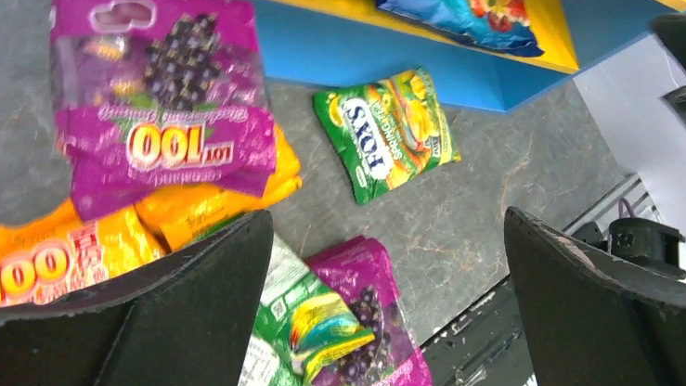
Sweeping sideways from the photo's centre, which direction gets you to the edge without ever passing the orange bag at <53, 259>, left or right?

right

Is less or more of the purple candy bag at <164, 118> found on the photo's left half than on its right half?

more

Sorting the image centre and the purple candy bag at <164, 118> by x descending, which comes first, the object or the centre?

the centre

